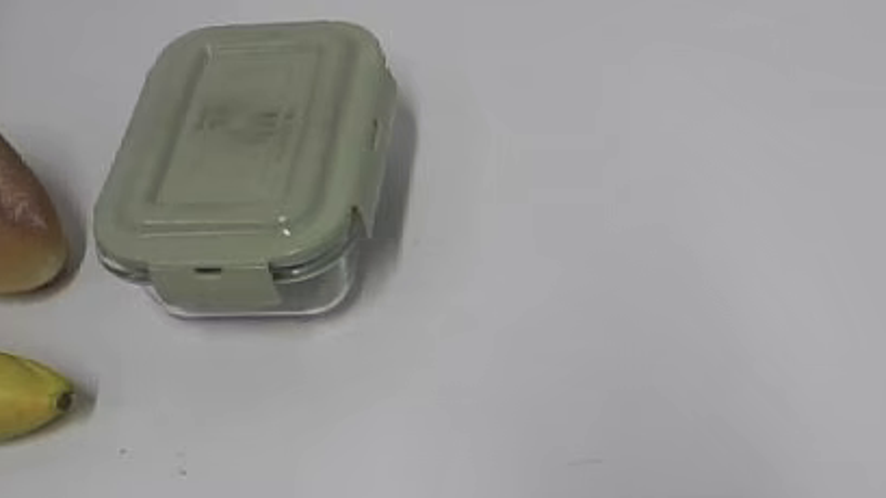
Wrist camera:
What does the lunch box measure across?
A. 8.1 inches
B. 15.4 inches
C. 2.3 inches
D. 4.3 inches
D. 4.3 inches
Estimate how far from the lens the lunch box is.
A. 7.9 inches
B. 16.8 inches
B. 16.8 inches
